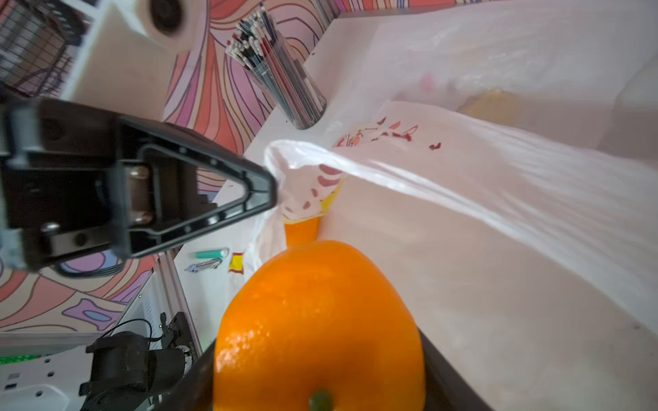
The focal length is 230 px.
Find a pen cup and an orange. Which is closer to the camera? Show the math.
Pen cup: at (279, 74), depth: about 38.9 cm
Orange: at (318, 330), depth: about 6.7 cm
Depths: 6.7 < 38.9
Closer to the camera: orange
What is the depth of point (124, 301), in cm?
62.4
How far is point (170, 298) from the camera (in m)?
0.530
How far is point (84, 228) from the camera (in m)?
0.114
